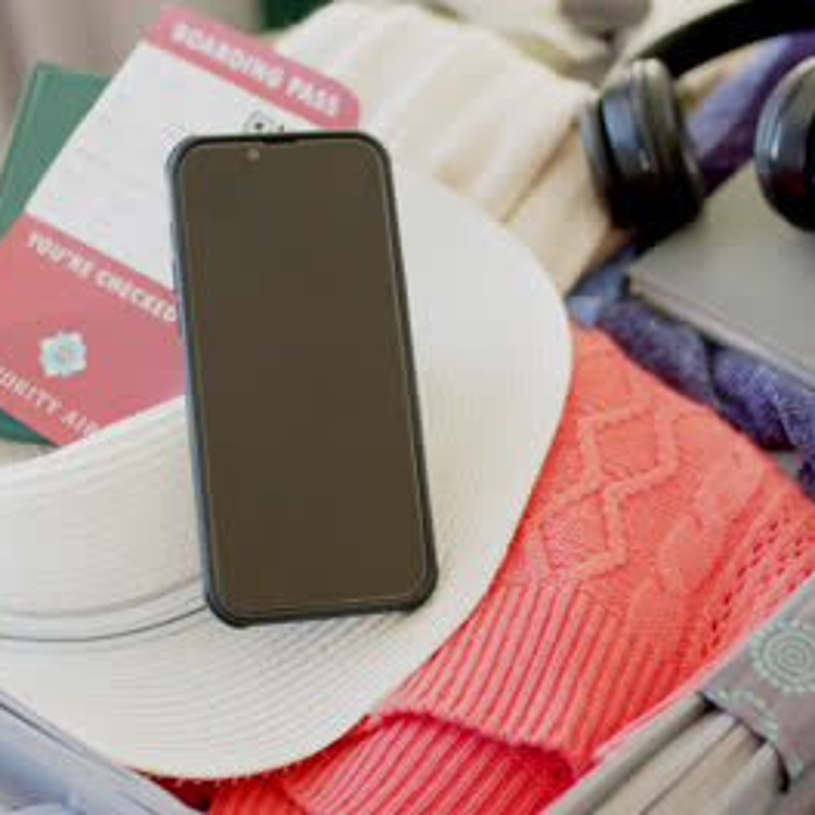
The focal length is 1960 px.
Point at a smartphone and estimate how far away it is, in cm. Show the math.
Pixel: (297, 375)
Edge pixels: (273, 140), (328, 615)
Span in pixels = sqrt((328 - 273)**2 + (615 - 140)**2) = 478 px
Real span ~ 15.2 cm
Depth = focal length * real span / span in pixels = 1960 * 15.2 / 478 = 62.3 cm
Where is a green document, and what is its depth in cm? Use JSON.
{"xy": [4, 208], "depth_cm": 69.2}
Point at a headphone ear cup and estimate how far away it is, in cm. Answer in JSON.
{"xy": [801, 131], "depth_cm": 69.4}
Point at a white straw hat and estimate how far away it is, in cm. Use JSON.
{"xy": [128, 532], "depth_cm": 61.8}
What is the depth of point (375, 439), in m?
0.620
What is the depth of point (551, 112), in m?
0.774
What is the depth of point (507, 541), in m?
0.620
